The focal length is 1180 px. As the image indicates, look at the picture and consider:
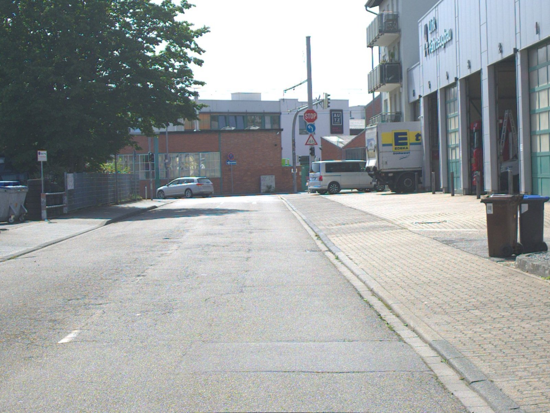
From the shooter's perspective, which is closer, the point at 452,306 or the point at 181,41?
the point at 452,306

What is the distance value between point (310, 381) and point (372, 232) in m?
17.8

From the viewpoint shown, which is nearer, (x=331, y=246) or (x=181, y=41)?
(x=331, y=246)

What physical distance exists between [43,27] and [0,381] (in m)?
42.8

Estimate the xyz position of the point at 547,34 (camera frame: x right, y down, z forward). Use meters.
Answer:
(8.07, -5.06, 34.88)

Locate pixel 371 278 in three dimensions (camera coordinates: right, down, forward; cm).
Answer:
(136, 101, 1663)

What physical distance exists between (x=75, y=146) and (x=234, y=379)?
46.7m

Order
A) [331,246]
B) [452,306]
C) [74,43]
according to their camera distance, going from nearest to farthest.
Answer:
[452,306]
[331,246]
[74,43]

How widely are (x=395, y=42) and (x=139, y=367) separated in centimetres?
6473

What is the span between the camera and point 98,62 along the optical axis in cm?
4841

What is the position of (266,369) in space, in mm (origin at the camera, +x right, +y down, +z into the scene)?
(-63, 1257, 9146)

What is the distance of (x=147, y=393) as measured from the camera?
8.33 metres

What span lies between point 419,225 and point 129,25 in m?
26.3

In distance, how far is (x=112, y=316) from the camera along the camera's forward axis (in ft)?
41.7

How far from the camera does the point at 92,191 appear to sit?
48.5 meters

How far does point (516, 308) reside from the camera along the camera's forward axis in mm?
12095

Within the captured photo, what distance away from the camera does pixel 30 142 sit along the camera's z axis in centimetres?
5223

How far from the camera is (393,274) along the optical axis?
1671 cm

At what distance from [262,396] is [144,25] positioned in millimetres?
43962

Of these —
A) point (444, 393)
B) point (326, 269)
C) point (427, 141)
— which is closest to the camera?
point (444, 393)

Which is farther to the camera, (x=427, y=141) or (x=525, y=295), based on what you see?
(x=427, y=141)

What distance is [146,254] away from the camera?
2236 cm

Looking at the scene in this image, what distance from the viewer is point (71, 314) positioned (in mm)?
13006
